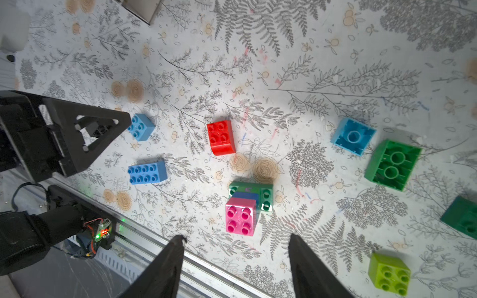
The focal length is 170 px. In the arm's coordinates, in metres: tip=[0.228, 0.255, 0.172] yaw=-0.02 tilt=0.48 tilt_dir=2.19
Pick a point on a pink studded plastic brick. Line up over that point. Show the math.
Pink studded plastic brick: at (241, 208)
Where the gripper would land: (269, 176)
Offset right in the picture ~ -0.021 m
Offset up in the picture ~ -0.017 m
Picture right, in the arm's axes = (cos(yaw), sin(yaw)) = (cos(-0.02), sin(-0.02)) = (1.000, -0.020)
Picture up, in the arm's axes = (-sin(yaw), cos(yaw)) = (0.020, 1.000)
Move = offset right * picture right + offset up * picture up = -0.021 * (1.000, -0.020) + (-0.017) * (0.020, 1.000) = (-0.021, -0.017) m
New position = tip + move = (0.228, 0.255) + (-0.021, -0.017) = (0.207, 0.238) m
Length of the move = sqrt((-0.021)**2 + (-0.017)**2) = 0.027 m
Lined up to begin with (within 0.02 m)? 0.027 >= 0.02, so no
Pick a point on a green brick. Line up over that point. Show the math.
Green brick: at (395, 157)
Where the gripper would land: (269, 176)
Offset right in the picture ~ 0.139 m
Offset up in the picture ~ 0.035 m
Picture right, in the arm's axes = (cos(yaw), sin(yaw)) = (cos(-0.02), sin(-0.02)) = (1.000, -0.020)
Picture up, in the arm's axes = (-sin(yaw), cos(yaw)) = (0.020, 1.000)
Move = offset right * picture right + offset up * picture up = 0.139 * (1.000, -0.020) + 0.035 * (0.020, 1.000) = (0.140, 0.032) m
New position = tip + move = (0.228, 0.255) + (0.140, 0.032) = (0.368, 0.287) m
Length of the move = sqrt(0.140**2 + 0.032**2) = 0.144 m
Lined up to begin with (within 0.02 m)? 0.144 >= 0.02, so no
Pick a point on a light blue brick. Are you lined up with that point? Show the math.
Light blue brick: at (141, 128)
Where the gripper would land: (269, 176)
Offset right in the picture ~ -0.204 m
Offset up in the picture ~ 0.064 m
Picture right, in the arm's axes = (cos(yaw), sin(yaw)) = (cos(-0.02), sin(-0.02)) = (1.000, -0.020)
Picture up, in the arm's axes = (-sin(yaw), cos(yaw)) = (0.020, 1.000)
Move = offset right * picture right + offset up * picture up = -0.204 * (1.000, -0.020) + 0.064 * (0.020, 1.000) = (-0.203, 0.068) m
New position = tip + move = (0.228, 0.255) + (-0.203, 0.068) = (0.025, 0.323) m
Length of the move = sqrt((-0.203)**2 + 0.068**2) = 0.214 m
Lined up (within 0.02 m)? 0.214 >= 0.02, so no
